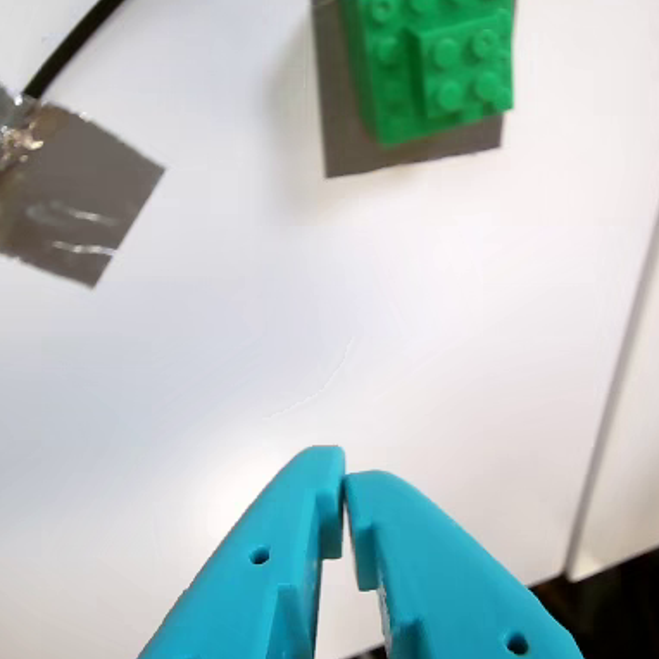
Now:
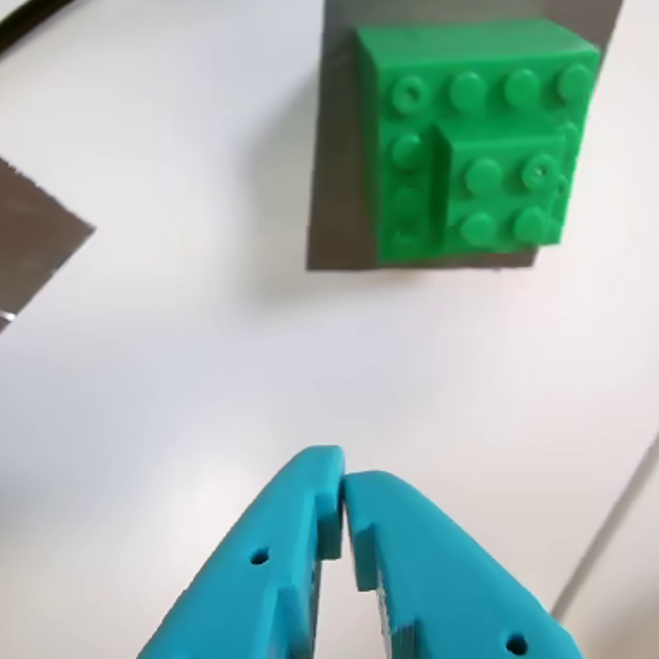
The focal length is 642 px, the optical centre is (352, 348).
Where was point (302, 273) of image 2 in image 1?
[322, 181]
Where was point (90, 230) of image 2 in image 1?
[163, 169]
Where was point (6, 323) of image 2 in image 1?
[109, 258]
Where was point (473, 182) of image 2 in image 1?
[439, 57]
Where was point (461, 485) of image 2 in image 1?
[481, 359]
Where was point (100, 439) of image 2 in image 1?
[188, 354]
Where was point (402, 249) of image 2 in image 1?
[398, 130]
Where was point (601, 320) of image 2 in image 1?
[566, 185]
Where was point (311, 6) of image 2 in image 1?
out of view
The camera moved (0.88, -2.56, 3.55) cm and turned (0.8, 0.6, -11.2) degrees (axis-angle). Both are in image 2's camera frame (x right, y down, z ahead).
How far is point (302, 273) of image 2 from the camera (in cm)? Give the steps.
In image 1: (322, 181)
Lens distortion: small
Corrected for the turn = (322, 181) rotated by (-0.8, -0.6, 11.2) degrees = (347, 187)
Shift in y = 187 - 273 = -86 px
Pixels from centre = 187 - 348 = -161 px
Depth = (focal length × move down - pixels from centre × move ahead) / shift = (642 × (-2.56) - (-161) × 3.55) / (-86) = (-1643.52 - (-571.55)) / (-86) = -1071.97 / (-86) = 12.5 cm
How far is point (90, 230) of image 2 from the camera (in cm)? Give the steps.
In image 1: (163, 169)
Lens distortion: small
Corrected for the turn = (163, 169) rotated by (-0.8, -0.6, 11.2) degrees = (194, 144)
Shift in x = 194 - 90 = 104 px
Pixels from centre = 194 - 352 = -158 px
Depth = (focal length × move right - pixels from centre × move ahead) / shift = (642 × 0.88 - (-158) × 3.55) / 104 = (564.96 - (-560.9)) / 104 = 1125.86 / 104 = 10.8 cm
